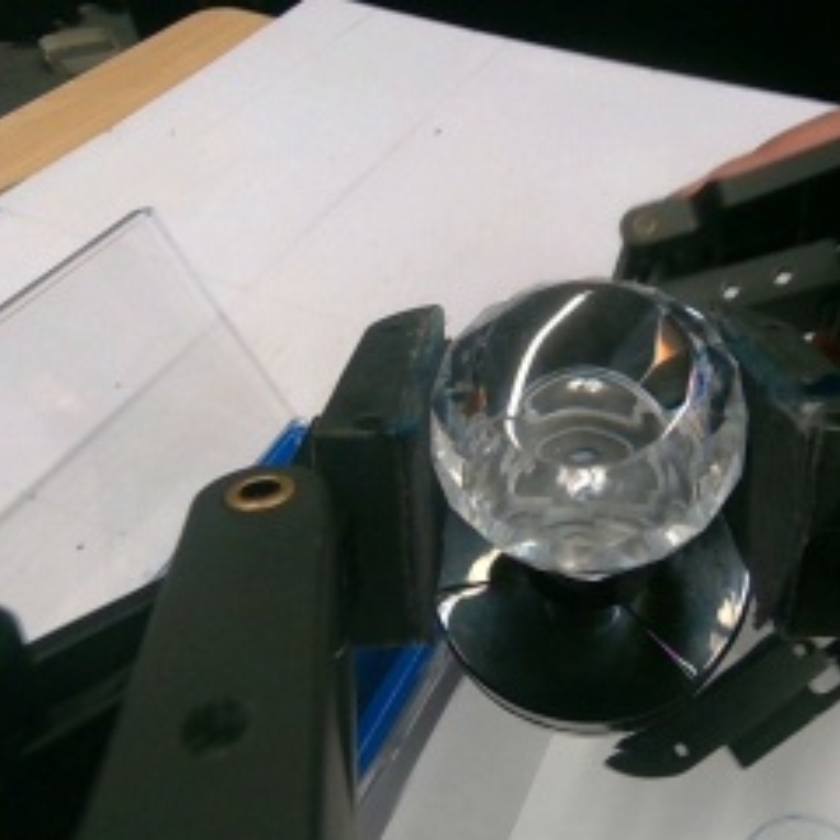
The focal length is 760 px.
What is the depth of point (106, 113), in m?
0.447
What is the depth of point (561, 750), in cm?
20.8
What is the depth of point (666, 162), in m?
0.405
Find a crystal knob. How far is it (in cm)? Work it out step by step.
Location: (586, 425)
Endpoints: (589, 281), (589, 579)
Size in pixels = 579 − 281 = 298 px
Physical size ≈ 3.6 cm
Depth = focal length × physical size / size in pixels = 760 × 3.6 / 298 = 9.2 cm
